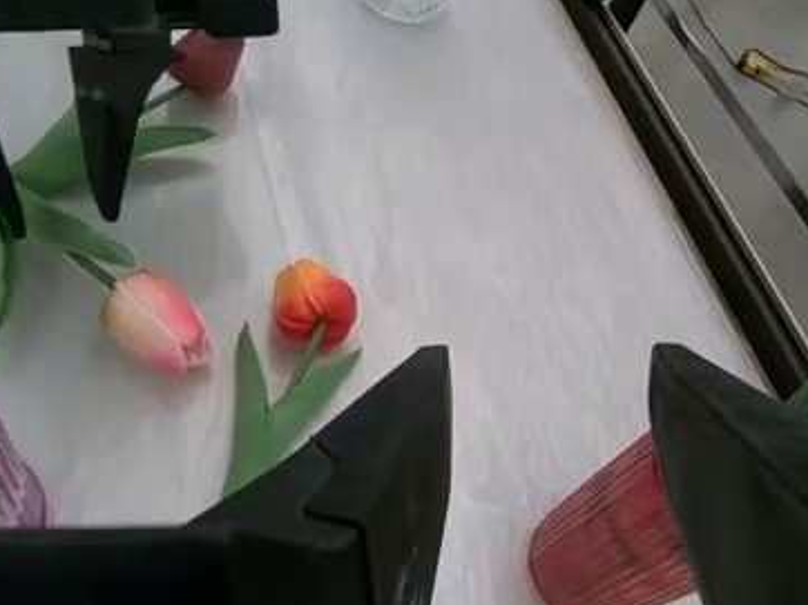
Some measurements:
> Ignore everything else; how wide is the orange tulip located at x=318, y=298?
The width of the orange tulip located at x=318, y=298 is 0.035 m.
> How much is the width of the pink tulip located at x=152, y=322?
Measured across, the pink tulip located at x=152, y=322 comes to 0.042 m.
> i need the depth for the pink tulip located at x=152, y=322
The camera is separated from the pink tulip located at x=152, y=322 by 0.281 m.
